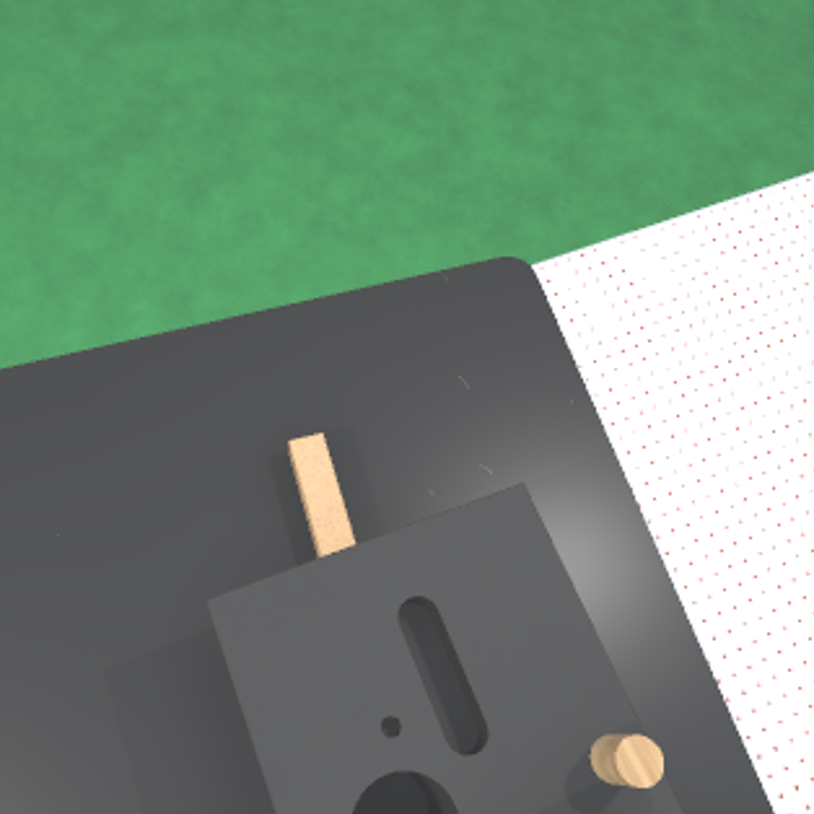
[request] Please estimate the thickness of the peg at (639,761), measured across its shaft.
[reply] About 16 mm.
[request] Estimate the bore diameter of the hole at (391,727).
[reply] About 7 mm.
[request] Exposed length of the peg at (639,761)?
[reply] About 23 mm.
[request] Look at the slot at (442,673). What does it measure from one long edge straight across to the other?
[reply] About 16 mm.
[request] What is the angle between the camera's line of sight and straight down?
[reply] About 25°.
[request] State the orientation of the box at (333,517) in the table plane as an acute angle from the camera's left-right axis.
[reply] About 72°.
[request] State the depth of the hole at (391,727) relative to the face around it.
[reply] About 7 mm.
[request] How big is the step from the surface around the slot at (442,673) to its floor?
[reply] About 15 mm.
